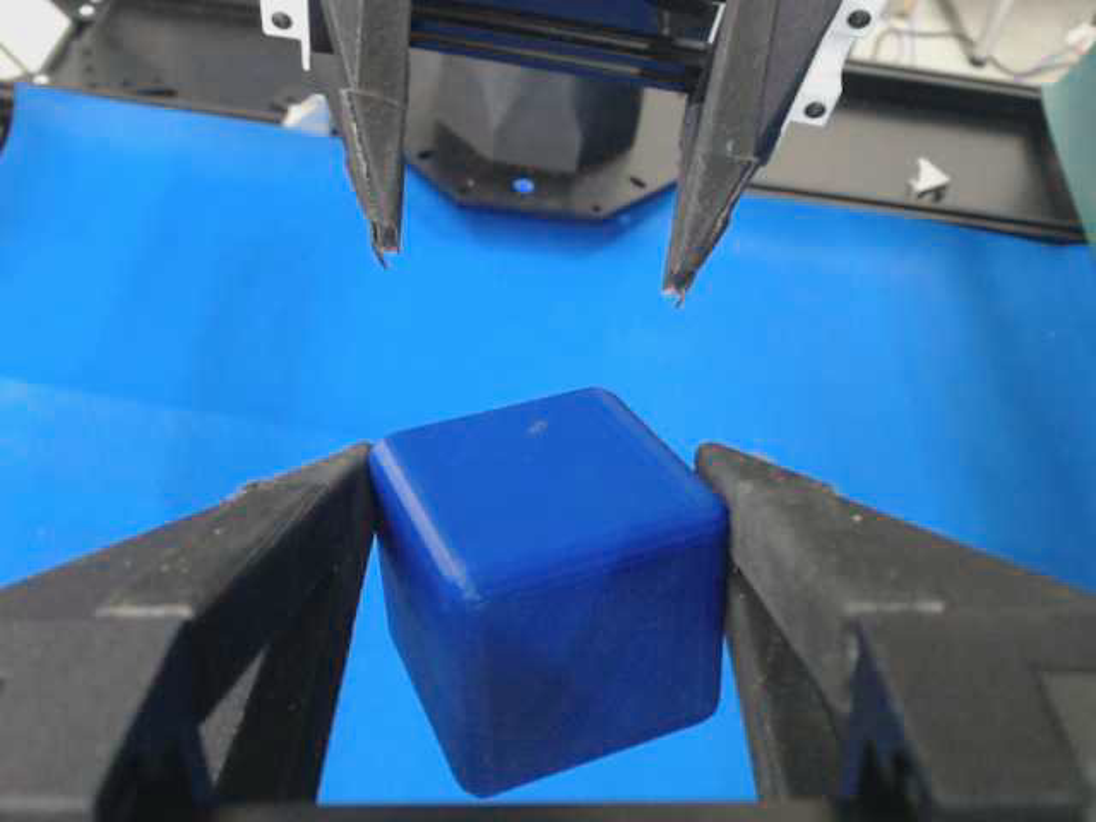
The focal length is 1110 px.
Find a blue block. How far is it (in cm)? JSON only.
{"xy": [553, 548], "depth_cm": 12.6}
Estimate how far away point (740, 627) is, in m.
0.135
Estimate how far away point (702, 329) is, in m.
0.492
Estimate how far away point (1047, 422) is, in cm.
48.8
